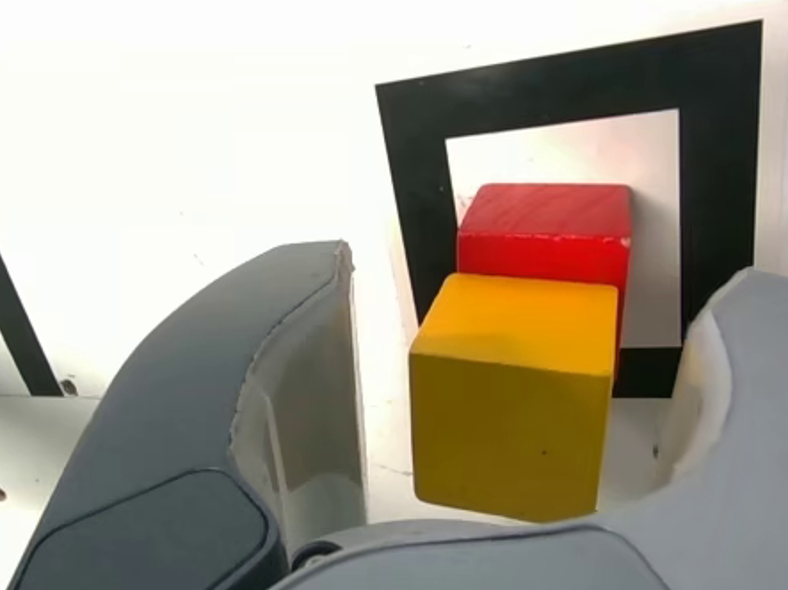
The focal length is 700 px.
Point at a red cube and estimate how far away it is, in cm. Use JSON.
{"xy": [555, 231], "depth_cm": 16.3}
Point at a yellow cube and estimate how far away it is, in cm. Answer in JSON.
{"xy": [513, 354], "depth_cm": 14.1}
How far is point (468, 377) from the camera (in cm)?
14.2
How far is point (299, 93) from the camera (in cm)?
20.8
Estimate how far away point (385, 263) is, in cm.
22.5
